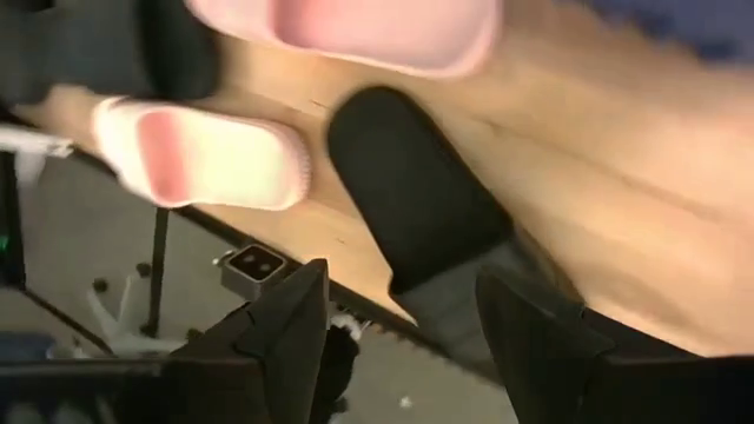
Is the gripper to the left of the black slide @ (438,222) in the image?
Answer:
yes
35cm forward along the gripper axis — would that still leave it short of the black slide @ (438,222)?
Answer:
no
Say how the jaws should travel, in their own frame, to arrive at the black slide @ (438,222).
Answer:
right: 3.4cm, down: 4.9cm and forward: 15.7cm
